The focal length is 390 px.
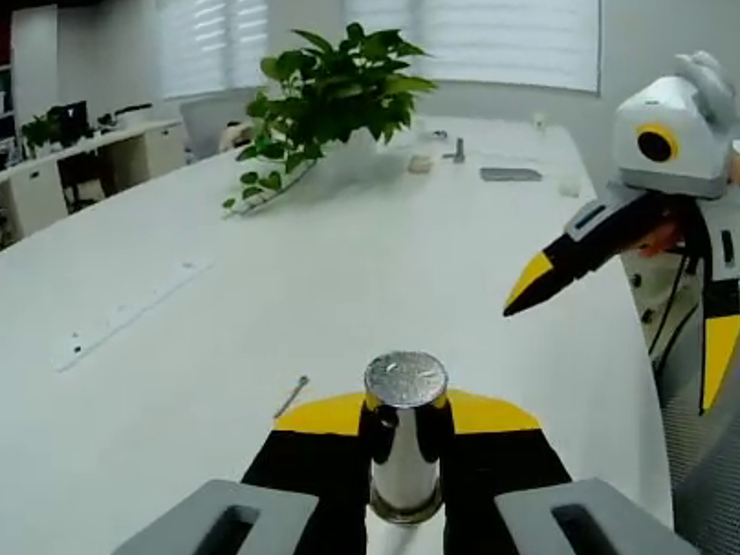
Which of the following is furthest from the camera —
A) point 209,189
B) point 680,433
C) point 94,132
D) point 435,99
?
point 94,132

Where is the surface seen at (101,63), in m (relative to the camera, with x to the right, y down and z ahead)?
(-3.596, -2.595, 3.550)

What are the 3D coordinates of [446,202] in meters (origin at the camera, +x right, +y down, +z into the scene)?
(0.145, -0.143, 0.719)

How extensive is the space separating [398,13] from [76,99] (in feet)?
14.09

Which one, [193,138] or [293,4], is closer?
[193,138]

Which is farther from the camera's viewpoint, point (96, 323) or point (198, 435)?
point (96, 323)

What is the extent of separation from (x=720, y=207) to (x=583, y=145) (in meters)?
2.17

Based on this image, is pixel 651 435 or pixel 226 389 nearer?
pixel 651 435

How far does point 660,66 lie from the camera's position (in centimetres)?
148.8

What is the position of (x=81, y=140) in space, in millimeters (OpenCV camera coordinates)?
(-2511, -1054, 2476)

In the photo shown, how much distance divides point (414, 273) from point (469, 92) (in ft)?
6.57

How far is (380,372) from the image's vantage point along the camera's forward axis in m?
0.09

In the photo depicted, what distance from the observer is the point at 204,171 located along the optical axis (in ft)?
3.46

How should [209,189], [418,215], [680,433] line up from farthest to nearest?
1. [209,189]
2. [418,215]
3. [680,433]

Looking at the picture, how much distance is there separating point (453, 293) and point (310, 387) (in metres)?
0.21

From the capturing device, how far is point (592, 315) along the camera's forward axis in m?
0.38

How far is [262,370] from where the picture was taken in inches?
13.82

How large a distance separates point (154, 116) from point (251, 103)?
315.2 centimetres

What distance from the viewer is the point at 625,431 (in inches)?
9.78

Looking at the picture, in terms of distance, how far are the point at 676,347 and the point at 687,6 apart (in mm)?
2373

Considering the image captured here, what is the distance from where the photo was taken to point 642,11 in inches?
54.42

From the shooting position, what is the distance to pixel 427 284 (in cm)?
47.1

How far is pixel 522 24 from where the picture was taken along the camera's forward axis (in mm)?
1739
